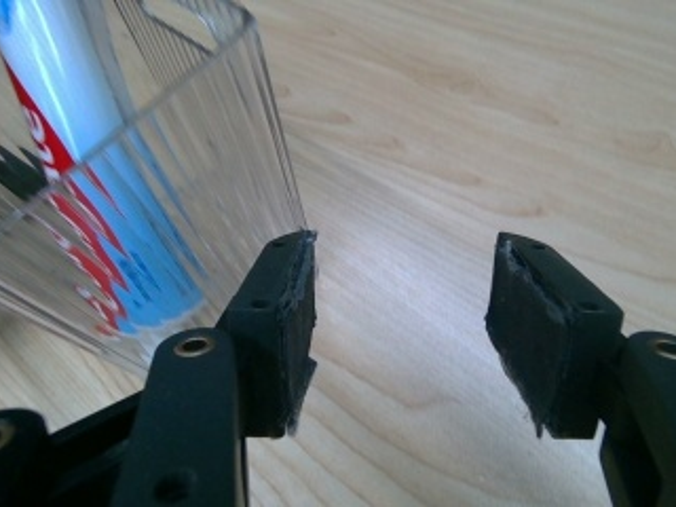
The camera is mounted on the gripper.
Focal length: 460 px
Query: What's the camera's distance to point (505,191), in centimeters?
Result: 21.6 centimeters.
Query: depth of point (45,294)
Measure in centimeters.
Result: 11.5 centimeters.
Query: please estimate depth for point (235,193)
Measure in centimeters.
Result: 13.7 centimeters.
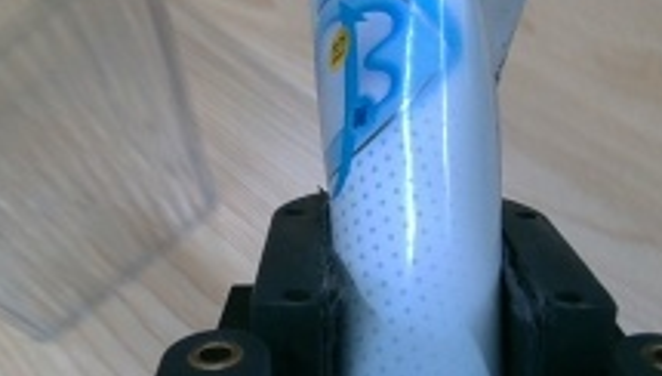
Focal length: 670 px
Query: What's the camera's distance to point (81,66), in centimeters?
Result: 15.5 centimeters.
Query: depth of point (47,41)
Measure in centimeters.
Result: 14.3 centimeters.
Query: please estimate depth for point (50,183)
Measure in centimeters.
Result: 17.3 centimeters.
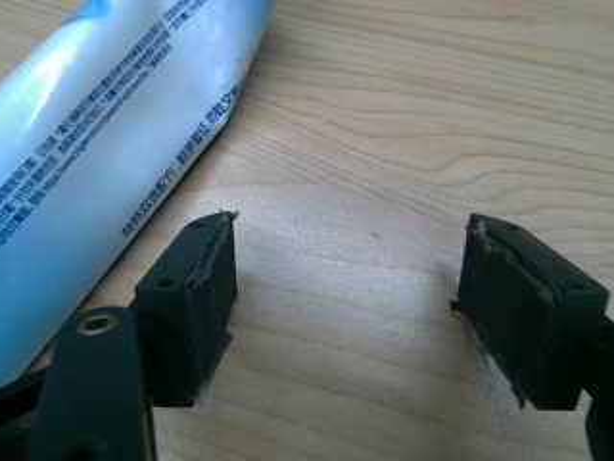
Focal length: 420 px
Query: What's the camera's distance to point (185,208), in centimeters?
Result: 12.1 centimeters.
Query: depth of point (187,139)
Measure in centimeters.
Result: 11.6 centimeters.
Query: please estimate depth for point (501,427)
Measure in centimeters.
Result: 9.6 centimeters.
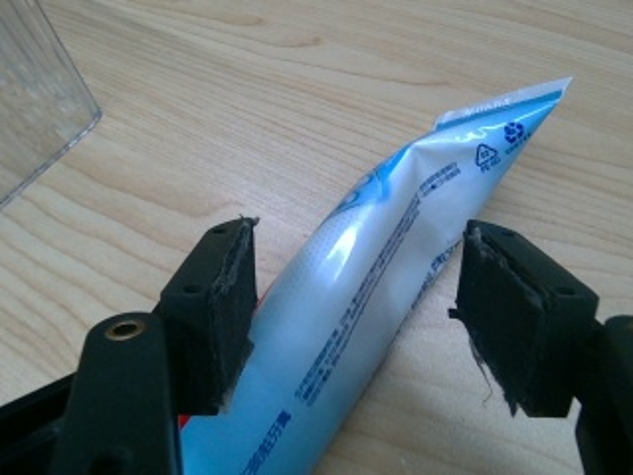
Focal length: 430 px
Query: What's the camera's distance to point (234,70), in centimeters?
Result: 20.2 centimeters.
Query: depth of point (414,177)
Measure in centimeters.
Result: 12.7 centimeters.
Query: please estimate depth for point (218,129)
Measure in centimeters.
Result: 18.5 centimeters.
